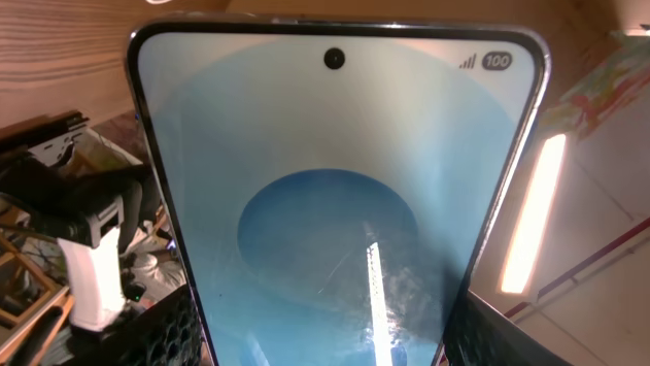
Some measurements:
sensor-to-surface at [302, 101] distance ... 58 mm.
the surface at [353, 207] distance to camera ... 68 mm.
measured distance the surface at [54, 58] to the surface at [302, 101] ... 499 mm.
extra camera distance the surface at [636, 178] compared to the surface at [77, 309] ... 1536 mm.
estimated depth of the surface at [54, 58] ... 407 mm.
